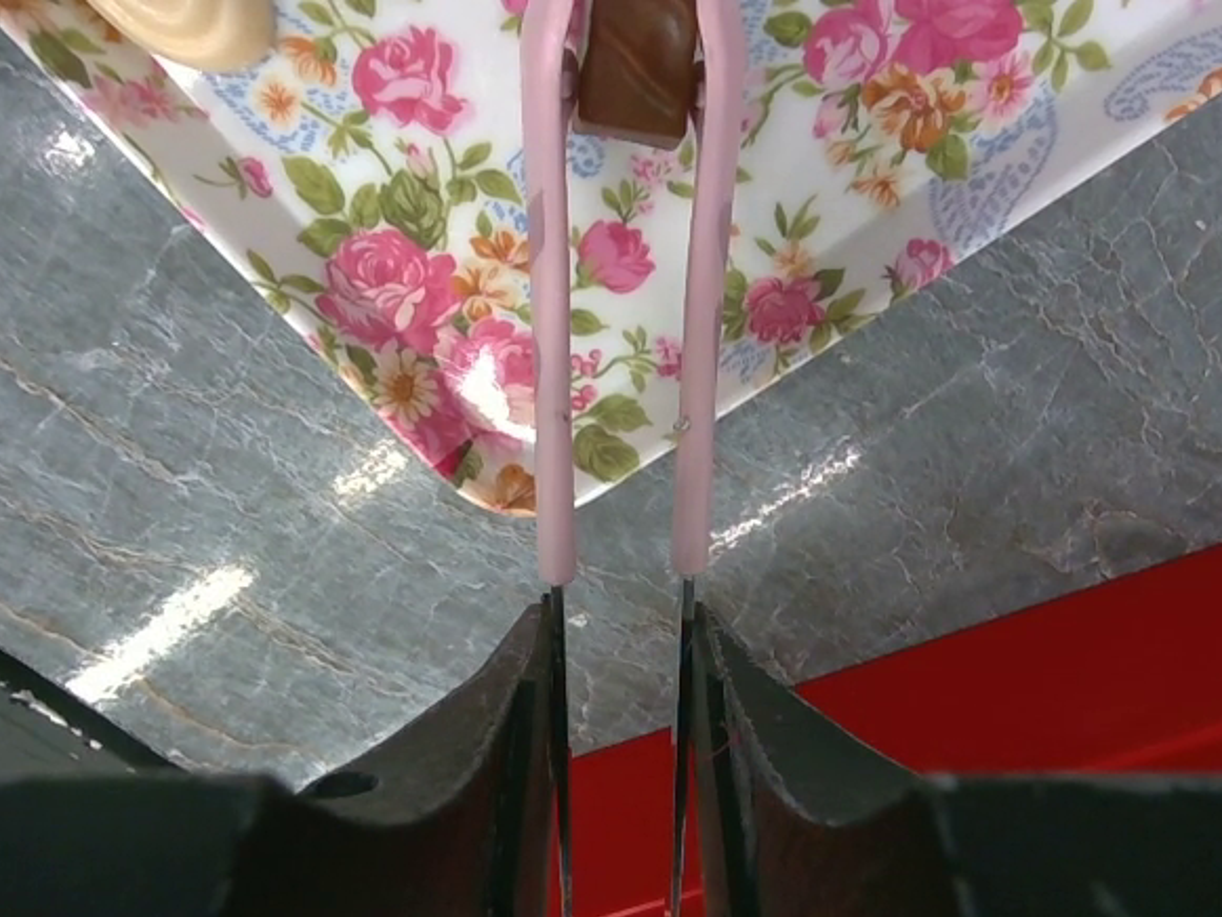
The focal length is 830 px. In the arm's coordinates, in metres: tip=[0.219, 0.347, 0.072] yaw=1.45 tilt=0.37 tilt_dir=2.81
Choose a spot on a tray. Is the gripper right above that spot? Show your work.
Tray: at (352, 169)
Where the gripper would land: (604, 476)
Offset right in the image ≈ -0.047 m
Offset up in the image ≈ 0.072 m
Image right, in the arm's axes = (cos(yaw), sin(yaw)) = (cos(1.45), sin(1.45)) = (0.121, 0.993)
Image up, in the arm's axes = (-sin(yaw), cos(yaw)) = (-0.993, 0.121)
Move = offset right * image right + offset up * image up = -0.047 * (0.121, 0.993) + 0.072 * (-0.993, 0.121) = (-0.077, -0.038) m
Target = tip + move = (0.219, 0.347) + (-0.077, -0.038) = (0.142, 0.309) m
Length of the move = sqrt((-0.077)^2 + (-0.038)^2) = 0.086 m
Lined up (within 0.02 m)? 0.086 >= 0.02, so no
